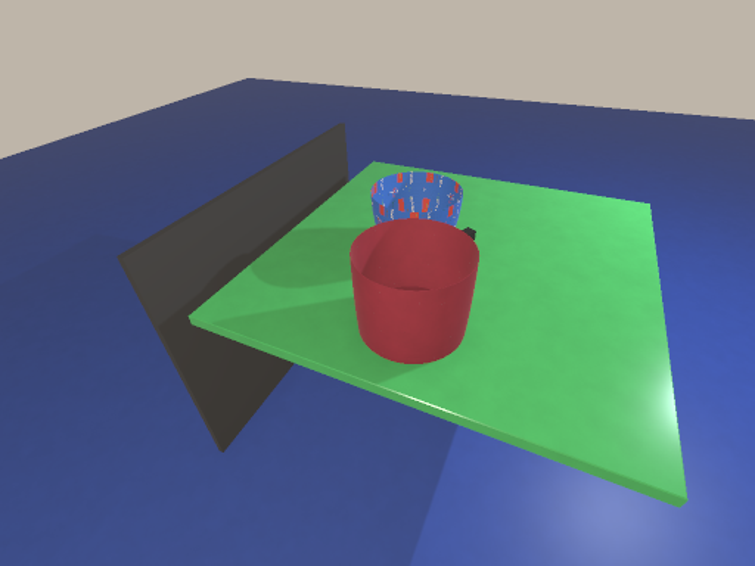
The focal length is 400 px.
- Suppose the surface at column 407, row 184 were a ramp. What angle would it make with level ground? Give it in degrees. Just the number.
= 85
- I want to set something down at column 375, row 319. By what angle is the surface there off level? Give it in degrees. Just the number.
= 88
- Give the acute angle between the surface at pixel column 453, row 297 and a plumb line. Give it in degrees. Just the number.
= 0
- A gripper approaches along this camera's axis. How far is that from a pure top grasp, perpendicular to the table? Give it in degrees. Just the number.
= 51
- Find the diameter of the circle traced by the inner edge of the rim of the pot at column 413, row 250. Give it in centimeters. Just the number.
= 25
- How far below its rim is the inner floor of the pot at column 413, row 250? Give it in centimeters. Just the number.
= 19
